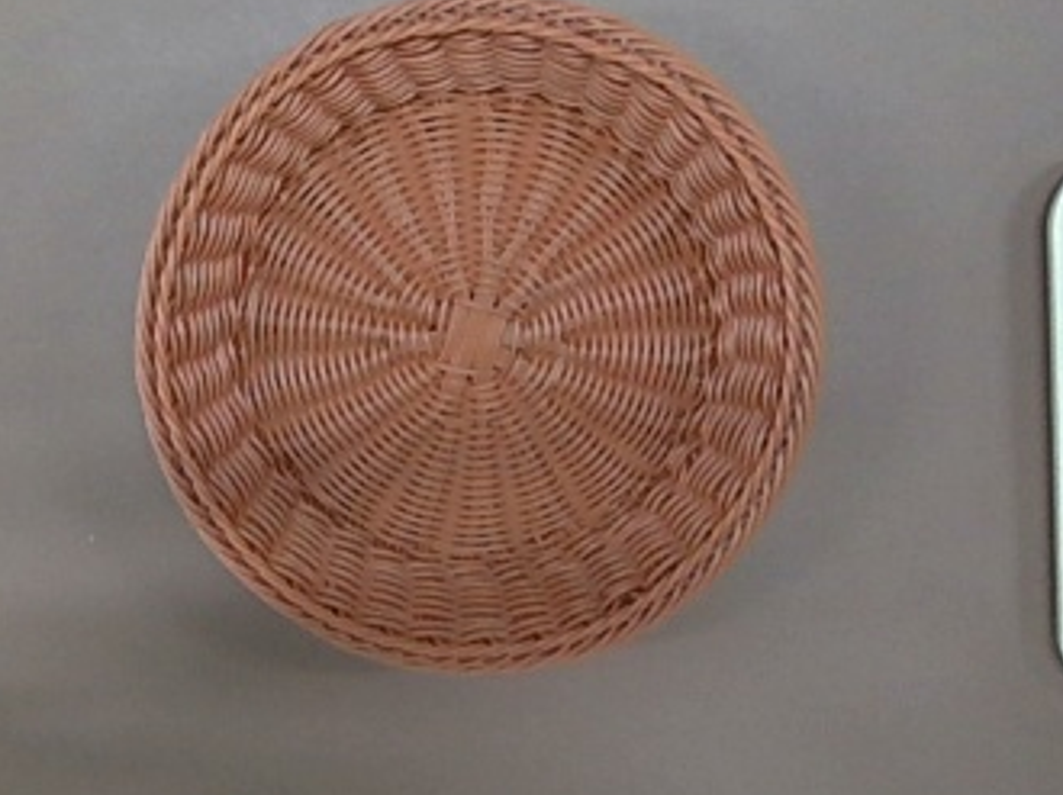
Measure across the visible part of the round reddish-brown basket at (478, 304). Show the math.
Actual span ≈ 28.9 cm
Edges: (140, 329), (819, 329)
Apparent span = 819 - 140 = 679 px
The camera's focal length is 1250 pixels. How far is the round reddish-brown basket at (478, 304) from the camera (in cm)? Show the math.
Depth = focal length × actual span / apparent span = 1250 × 28.9 / 679 = 53.2 cm
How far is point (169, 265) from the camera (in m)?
0.529
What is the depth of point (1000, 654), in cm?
61.8
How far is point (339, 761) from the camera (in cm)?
63.3
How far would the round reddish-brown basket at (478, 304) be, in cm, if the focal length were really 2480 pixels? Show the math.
Depth = focal length × actual span / apparent span = 2480 × 28.9 / 679 = 105.6 cm
